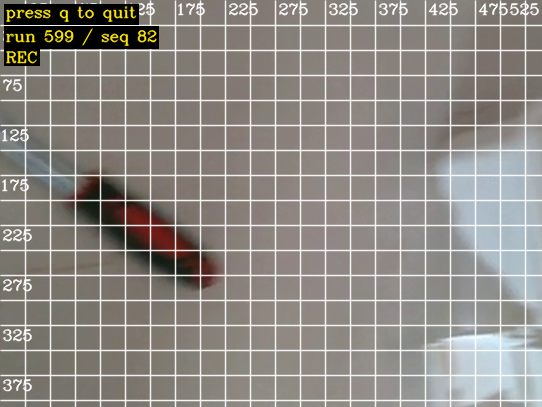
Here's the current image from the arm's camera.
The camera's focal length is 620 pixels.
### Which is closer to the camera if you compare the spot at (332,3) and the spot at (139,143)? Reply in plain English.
The spot at (139,143) is closer.

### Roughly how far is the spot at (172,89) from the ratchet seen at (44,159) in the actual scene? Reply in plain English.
Straight line: 6.2 cm.

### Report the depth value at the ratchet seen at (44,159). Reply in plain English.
About 25.1 cm.

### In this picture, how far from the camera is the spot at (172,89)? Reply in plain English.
Depth: 27.8 cm.

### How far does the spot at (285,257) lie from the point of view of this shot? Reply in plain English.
Around 29.7 cm.

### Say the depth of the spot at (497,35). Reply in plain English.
Close to 37.3 cm.

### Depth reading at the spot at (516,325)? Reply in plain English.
Maybe 29.8 cm.

